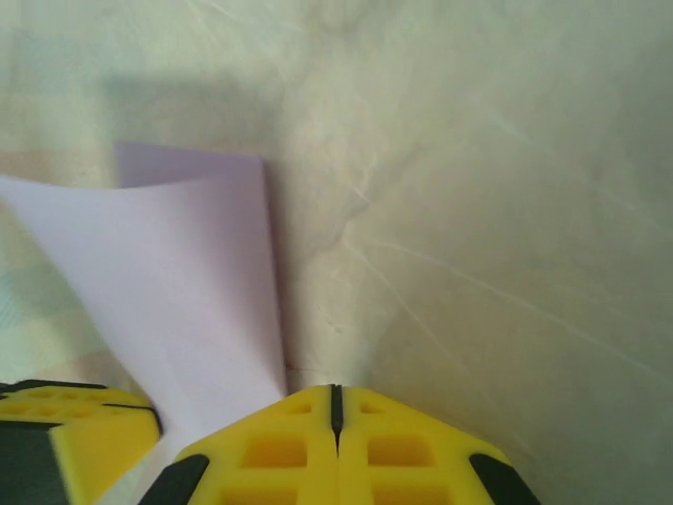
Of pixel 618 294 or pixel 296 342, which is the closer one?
pixel 618 294

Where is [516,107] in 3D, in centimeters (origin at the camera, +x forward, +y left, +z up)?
(6.2, -2.8, 2.2)

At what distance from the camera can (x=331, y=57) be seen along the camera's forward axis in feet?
0.26

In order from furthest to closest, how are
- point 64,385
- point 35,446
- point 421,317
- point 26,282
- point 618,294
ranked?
point 26,282, point 64,385, point 35,446, point 421,317, point 618,294

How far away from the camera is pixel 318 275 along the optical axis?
97 millimetres

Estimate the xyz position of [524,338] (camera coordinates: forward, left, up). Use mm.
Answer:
(69, -32, -14)

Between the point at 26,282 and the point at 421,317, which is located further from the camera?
the point at 26,282

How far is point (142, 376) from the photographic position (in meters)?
0.17

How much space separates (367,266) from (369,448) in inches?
1.37

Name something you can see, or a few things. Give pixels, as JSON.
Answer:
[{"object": "paper", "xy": [180, 285]}]

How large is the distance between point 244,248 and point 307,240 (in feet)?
0.07

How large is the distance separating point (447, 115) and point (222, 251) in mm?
70

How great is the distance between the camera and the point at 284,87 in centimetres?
9.0

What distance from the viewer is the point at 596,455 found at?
66 millimetres

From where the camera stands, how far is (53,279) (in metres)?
0.24

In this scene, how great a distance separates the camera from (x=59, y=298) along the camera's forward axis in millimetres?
239

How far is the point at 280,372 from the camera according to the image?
4.53 inches

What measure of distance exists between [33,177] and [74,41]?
0.333 ft
